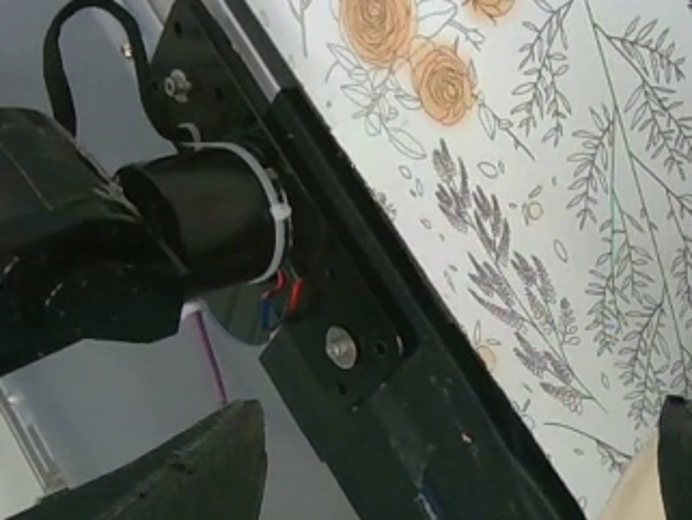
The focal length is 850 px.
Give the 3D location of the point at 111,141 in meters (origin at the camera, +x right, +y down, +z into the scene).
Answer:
(-0.133, -0.068, 0.516)

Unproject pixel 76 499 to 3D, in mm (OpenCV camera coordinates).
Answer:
(-31, 28, 101)

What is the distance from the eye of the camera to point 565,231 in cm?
27.9

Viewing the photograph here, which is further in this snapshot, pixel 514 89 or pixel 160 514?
pixel 514 89

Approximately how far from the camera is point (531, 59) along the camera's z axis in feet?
0.893

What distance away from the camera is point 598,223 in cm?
26.8

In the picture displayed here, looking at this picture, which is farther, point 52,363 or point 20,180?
point 52,363

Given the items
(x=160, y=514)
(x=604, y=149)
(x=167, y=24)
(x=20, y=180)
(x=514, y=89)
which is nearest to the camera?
(x=160, y=514)

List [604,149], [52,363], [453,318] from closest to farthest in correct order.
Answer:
1. [604,149]
2. [453,318]
3. [52,363]

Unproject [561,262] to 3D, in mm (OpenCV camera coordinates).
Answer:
(74, 1, 283)

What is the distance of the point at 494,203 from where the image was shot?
0.984 feet

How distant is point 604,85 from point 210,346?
29.9 centimetres

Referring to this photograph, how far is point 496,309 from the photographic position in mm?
312

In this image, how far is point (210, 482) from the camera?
12.0cm

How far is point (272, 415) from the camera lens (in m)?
0.459

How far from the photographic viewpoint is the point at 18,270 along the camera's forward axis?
11.37 inches

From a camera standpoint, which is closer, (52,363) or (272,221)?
(272,221)

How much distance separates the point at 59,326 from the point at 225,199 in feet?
0.289

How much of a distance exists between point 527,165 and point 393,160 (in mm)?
66

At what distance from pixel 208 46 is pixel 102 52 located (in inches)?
4.67

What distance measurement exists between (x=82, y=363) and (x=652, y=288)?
486 mm

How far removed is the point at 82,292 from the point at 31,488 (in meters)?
0.562

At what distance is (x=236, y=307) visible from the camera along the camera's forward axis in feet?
1.480
